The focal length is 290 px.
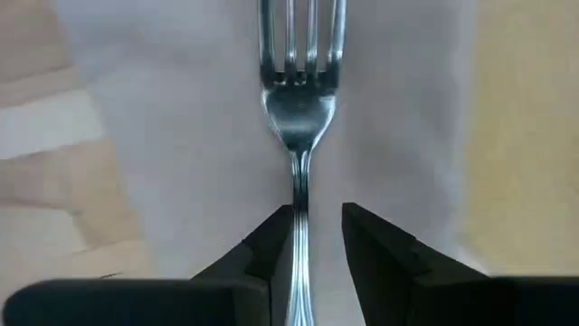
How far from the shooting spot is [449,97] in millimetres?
120

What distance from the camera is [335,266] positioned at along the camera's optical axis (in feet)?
0.445

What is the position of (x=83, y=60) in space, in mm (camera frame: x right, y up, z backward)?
(-75, 38, -105)

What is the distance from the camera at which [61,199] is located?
0.119 meters

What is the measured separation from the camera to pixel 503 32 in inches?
4.48

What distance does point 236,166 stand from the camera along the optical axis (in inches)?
4.72

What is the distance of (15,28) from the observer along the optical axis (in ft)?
0.330

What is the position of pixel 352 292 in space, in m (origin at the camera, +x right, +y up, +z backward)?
(0.029, -0.061, -0.140)

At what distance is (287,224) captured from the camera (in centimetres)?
8.4

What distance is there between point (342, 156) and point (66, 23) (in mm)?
112

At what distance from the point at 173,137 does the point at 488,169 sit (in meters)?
0.136

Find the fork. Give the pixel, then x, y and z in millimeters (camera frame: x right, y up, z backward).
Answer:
(298, 91), at (3, 27, -106)

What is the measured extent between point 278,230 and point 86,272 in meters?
0.105

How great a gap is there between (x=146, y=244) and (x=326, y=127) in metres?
0.092

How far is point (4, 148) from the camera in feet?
0.365
